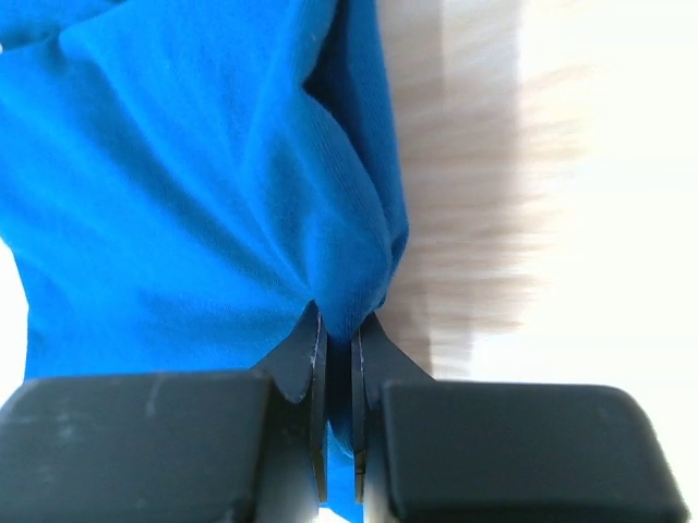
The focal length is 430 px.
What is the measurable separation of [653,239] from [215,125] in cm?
13.4

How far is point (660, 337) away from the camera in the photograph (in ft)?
0.406

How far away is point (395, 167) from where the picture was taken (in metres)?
0.125

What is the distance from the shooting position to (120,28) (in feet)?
0.461

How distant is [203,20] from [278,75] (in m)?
0.036

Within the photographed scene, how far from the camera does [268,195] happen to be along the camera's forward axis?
123mm

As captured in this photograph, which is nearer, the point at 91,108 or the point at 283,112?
the point at 283,112

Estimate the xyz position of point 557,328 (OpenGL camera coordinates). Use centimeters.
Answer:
(6.6, -2.2, -13.6)

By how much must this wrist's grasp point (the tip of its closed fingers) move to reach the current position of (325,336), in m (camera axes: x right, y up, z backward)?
(-0.004, -0.001, 0.040)

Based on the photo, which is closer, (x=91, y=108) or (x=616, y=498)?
(x=616, y=498)

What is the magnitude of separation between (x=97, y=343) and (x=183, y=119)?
126 millimetres

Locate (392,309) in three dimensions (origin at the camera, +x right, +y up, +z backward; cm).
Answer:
(1.5, -1.8, -16.0)

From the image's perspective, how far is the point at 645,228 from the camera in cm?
11.6

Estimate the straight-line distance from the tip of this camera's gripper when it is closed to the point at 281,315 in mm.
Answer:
22

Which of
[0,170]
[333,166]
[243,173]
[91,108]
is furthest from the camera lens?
[0,170]

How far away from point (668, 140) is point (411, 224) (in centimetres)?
7.3

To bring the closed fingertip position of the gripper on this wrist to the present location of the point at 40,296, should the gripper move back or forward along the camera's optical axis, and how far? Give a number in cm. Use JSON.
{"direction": "forward", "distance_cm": 5.8}

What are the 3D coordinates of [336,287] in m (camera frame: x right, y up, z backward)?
(-0.004, -0.007, -0.111)

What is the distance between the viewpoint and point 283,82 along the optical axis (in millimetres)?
112

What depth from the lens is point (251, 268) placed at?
0.150 meters

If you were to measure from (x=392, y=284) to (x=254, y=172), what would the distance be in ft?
0.210

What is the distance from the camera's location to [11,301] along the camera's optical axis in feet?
0.943

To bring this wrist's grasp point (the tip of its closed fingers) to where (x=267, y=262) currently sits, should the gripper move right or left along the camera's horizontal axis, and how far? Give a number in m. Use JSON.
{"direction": "left", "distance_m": 0.026}

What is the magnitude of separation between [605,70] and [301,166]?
0.267 ft

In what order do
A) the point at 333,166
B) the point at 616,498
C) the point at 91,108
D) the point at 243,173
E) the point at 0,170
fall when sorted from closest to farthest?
the point at 616,498 → the point at 333,166 → the point at 243,173 → the point at 91,108 → the point at 0,170

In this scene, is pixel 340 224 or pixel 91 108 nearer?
pixel 340 224

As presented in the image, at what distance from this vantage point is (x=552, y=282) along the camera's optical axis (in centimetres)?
13.1
